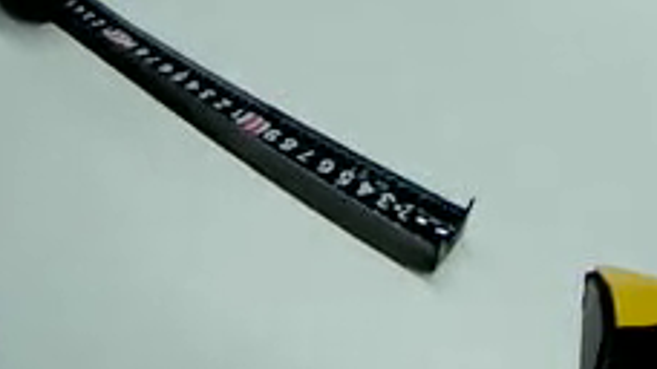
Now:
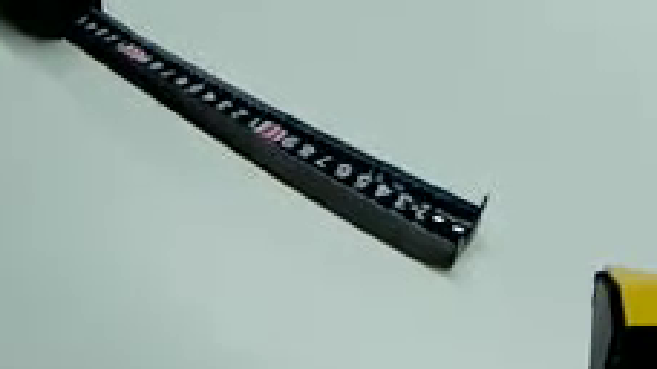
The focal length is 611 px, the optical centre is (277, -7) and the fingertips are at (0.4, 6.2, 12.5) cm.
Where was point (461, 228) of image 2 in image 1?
[444, 231]
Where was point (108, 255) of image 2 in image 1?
[86, 245]
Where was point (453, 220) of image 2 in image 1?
[437, 222]
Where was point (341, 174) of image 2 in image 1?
[323, 170]
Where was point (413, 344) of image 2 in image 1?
[391, 348]
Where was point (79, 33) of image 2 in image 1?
[67, 16]
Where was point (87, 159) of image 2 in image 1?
[70, 147]
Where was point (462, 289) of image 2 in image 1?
[445, 294]
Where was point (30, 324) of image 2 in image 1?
[11, 315]
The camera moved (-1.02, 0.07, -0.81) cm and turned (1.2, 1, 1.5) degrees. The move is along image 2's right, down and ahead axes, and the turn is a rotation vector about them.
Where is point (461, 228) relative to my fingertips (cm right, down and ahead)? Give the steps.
Match in image 1: (444, 231)
Lens distortion: too large to triangulate
Depth by eye ≈ 22.0 cm
Right of the camera ≈ 7.2 cm
Down from the camera ≈ 9.2 cm
From the fingertips = (right, down, depth) - fingertips = (7.2, 9.2, 22.0) - (0.4, 6.2, 12.5) = (6.8, 3.0, 9.5) cm
Would the fingertips close on that exact spot? no
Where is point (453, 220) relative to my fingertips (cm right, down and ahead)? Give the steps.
Match in image 1: (437, 222)
Lens distortion: too large to triangulate
Depth by eye ≈ 22.3 cm
Right of the camera ≈ 7.0 cm
Down from the camera ≈ 9.0 cm
From the fingertips = (right, down, depth) - fingertips = (7.0, 9.0, 22.3) - (0.4, 6.2, 12.5) = (6.6, 2.8, 9.8) cm
Would the fingertips close on that exact spot? no
